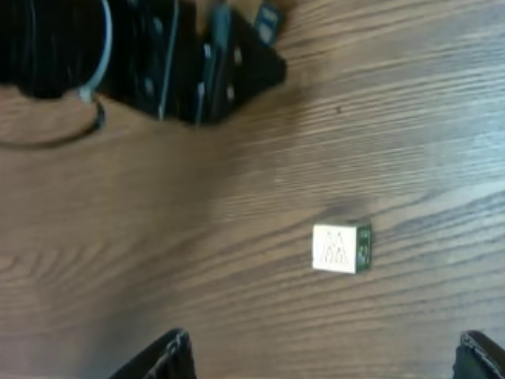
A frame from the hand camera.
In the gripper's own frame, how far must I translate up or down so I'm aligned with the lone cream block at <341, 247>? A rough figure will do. 106 millimeters down
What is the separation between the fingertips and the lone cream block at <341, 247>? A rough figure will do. ~229 millimeters
